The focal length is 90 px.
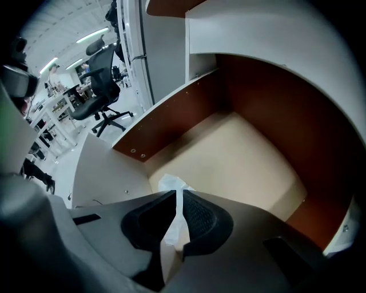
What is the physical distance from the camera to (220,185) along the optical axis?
0.137 meters

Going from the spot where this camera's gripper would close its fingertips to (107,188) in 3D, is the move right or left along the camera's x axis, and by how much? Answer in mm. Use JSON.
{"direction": "left", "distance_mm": 110}

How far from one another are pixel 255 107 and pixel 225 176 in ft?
0.458

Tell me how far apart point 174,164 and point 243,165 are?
13.9cm

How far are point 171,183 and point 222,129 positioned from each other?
162 mm

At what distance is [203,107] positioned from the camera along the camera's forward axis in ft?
0.589

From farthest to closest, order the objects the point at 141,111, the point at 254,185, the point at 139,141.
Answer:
the point at 141,111, the point at 139,141, the point at 254,185

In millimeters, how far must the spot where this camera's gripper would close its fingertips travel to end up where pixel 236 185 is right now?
100

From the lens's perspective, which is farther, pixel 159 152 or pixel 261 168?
pixel 159 152

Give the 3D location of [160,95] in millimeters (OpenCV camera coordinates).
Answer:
(-136, -320, 475)

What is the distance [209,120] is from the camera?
202 millimetres

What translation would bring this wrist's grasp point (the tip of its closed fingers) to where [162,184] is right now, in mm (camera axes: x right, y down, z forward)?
(-37, 29, 74)

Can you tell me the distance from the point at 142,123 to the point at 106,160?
0.321 feet

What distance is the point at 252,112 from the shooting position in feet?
0.453

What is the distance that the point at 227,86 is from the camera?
0.151 meters

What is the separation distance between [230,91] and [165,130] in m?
0.166

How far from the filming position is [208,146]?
176 millimetres

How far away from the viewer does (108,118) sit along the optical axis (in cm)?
86.8

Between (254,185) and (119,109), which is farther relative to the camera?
(119,109)

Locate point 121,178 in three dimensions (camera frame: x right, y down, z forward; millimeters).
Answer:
(-115, 57, 136)

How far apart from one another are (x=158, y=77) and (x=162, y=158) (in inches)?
18.25

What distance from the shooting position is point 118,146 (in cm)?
15.6

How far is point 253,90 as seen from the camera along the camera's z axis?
105mm

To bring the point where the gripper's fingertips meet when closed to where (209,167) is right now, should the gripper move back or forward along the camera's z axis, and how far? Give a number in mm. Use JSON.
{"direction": "forward", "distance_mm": 52}

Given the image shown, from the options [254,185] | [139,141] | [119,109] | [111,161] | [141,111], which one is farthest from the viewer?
[119,109]

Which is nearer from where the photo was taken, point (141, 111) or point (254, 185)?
point (254, 185)

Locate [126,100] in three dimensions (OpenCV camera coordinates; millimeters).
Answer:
(-1173, -976, 1502)
